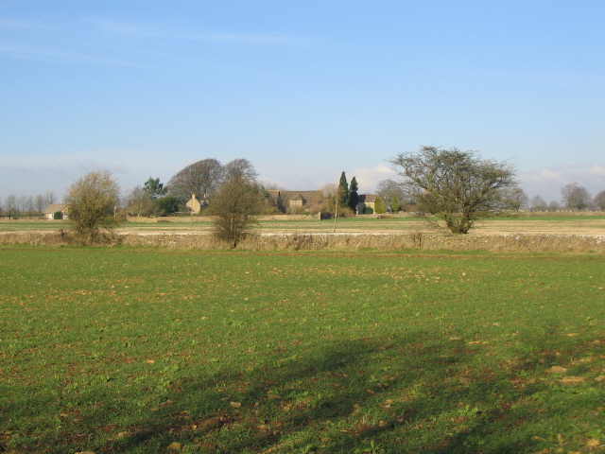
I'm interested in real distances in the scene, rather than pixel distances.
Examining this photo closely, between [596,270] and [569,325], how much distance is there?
47.5 ft

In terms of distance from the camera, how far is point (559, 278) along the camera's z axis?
22.0 meters

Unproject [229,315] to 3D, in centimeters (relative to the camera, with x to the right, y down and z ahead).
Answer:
(-168, 202, 1391)

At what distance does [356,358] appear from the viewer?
960 cm

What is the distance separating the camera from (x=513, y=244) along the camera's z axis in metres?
36.4

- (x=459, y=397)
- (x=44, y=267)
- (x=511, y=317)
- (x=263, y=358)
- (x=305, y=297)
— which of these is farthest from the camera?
(x=44, y=267)

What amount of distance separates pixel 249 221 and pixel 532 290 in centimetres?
2395

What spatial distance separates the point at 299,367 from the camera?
9055 millimetres

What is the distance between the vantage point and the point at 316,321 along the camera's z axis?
13055mm

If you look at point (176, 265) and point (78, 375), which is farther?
point (176, 265)

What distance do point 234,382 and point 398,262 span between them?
21898 millimetres

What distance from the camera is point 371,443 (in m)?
5.98

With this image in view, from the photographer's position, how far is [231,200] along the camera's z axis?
128ft

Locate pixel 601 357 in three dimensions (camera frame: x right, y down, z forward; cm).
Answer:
(473, 205, 961)

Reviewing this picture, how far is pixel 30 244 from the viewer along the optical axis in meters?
44.6

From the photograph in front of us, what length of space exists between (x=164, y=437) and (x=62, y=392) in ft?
7.47

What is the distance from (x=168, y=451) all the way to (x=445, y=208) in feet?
121

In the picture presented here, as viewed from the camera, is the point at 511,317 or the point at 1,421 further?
the point at 511,317

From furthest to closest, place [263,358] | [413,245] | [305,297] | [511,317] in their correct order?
[413,245]
[305,297]
[511,317]
[263,358]

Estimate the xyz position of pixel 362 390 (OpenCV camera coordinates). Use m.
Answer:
(0.78, 2.12, 7.89)

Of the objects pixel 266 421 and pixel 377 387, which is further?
pixel 377 387

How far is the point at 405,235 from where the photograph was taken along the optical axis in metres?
39.2

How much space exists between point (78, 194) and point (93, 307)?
3124 cm
